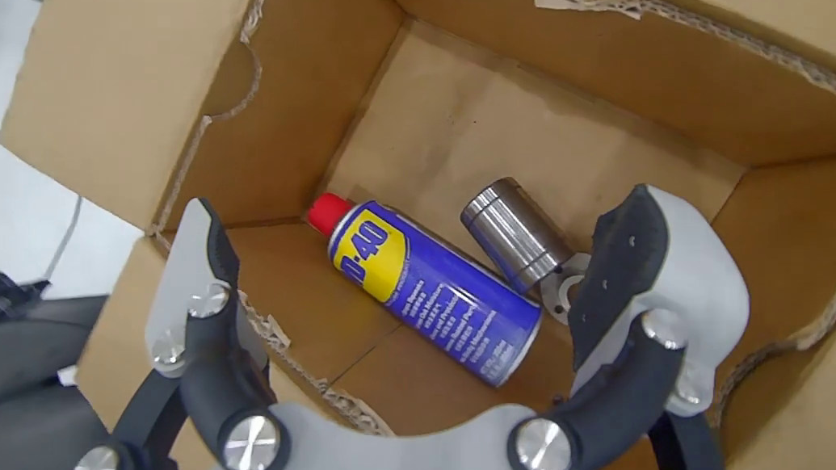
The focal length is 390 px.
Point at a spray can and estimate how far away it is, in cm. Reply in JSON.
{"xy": [484, 325], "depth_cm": 25.0}
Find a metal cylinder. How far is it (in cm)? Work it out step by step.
Position in the image: (520, 239)
Edges: (482, 190), (548, 274)
Apparent span = √((548 − 482)² + (274 − 190)²) = 107 px
Actual span ≈ 6.8 cm
Depth = focal length × actual span / apparent span = 390 × 6.8 / 107 = 24.8 cm
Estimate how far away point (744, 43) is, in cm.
13.4
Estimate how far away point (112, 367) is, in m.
0.235
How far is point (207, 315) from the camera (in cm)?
7.9
